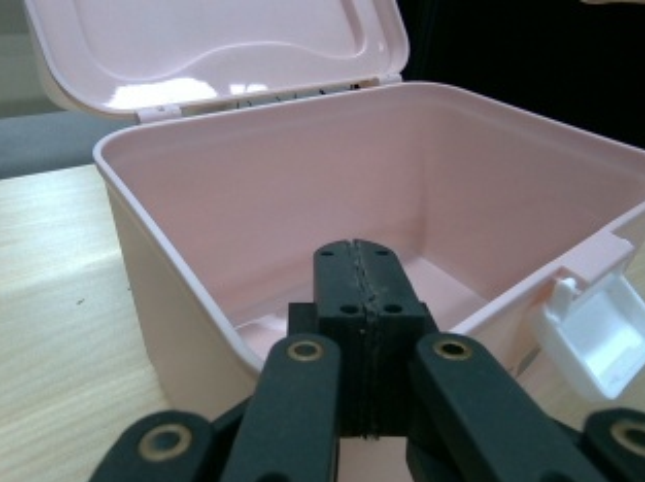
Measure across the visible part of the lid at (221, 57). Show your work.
Real size ≈ 20.6 cm
Opposite edges: (44, 57), (404, 57)
Apparent size = 404 − 44 = 360 px
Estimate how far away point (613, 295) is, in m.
0.150
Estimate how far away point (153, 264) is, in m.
0.135
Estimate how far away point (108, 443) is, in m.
0.210
